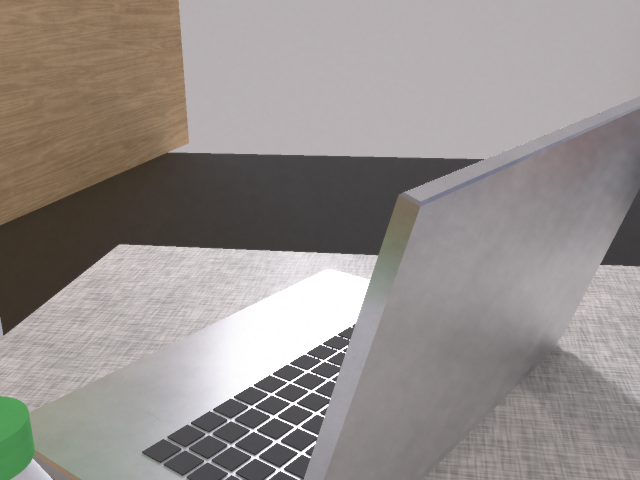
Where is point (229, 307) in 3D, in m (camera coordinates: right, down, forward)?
(-0.080, 0.060, 0.648)

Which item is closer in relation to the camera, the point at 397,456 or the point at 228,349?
the point at 397,456

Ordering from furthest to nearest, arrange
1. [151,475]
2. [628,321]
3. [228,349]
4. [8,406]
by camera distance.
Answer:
[628,321], [228,349], [151,475], [8,406]

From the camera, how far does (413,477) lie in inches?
15.72

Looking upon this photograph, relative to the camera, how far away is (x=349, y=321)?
1.935ft

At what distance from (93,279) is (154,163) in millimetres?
4067

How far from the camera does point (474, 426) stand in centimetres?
46.3

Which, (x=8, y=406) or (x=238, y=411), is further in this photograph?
(x=238, y=411)

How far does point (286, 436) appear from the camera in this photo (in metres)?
0.438

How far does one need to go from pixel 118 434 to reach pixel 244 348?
128mm

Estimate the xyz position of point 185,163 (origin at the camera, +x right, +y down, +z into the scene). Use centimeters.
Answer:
(-85.5, -48.6, 464.9)

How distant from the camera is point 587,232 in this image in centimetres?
43.8

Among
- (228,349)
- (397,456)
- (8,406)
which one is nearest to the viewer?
(8,406)

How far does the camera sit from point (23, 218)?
3.569m

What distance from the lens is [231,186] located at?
4.092 m

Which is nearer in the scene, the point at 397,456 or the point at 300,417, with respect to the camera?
the point at 397,456

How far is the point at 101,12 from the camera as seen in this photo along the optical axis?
4111mm

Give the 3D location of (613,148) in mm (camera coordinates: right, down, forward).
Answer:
(152, -47, 379)

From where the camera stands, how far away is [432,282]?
259mm

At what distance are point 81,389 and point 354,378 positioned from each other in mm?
304

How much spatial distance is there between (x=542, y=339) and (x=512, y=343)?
86 millimetres

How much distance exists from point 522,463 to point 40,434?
29.0 cm

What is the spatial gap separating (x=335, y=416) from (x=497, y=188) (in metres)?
0.101
